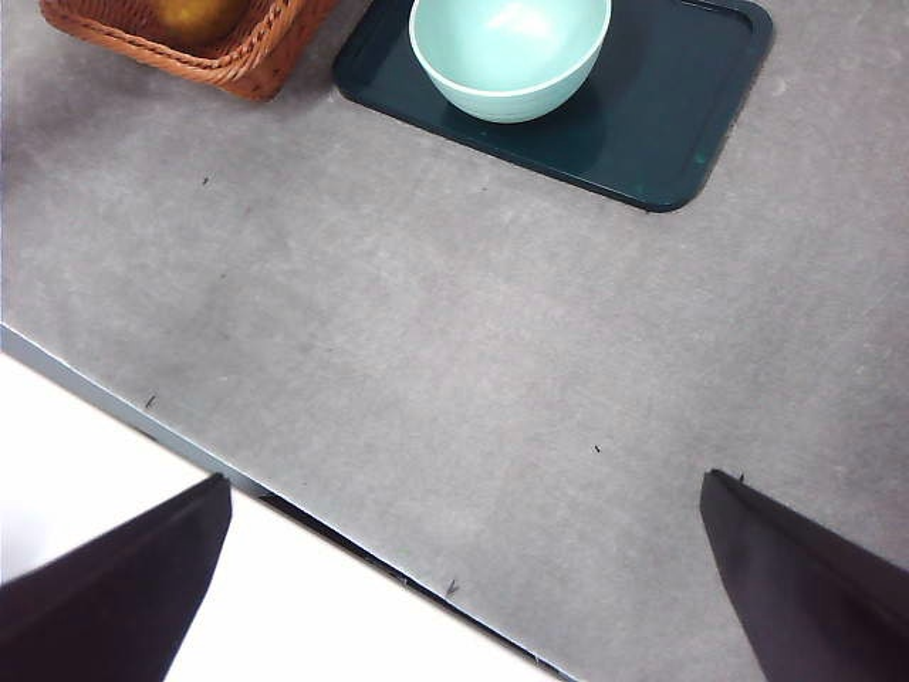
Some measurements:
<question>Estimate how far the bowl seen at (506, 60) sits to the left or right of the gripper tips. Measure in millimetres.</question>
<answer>27 mm right</answer>
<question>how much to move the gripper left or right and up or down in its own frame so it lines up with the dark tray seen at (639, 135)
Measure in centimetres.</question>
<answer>11.0 cm right, then 4.5 cm up</answer>
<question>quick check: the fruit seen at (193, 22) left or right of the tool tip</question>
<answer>Left</answer>
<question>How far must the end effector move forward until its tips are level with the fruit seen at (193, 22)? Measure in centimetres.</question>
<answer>39.0 cm</answer>
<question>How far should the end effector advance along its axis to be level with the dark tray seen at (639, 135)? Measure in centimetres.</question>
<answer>32.1 cm</answer>
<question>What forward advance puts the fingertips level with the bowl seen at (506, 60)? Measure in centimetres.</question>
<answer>37.0 cm</answer>
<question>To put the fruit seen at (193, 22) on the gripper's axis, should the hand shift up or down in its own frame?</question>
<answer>Up</answer>
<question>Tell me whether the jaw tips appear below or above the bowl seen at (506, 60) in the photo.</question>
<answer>Below</answer>
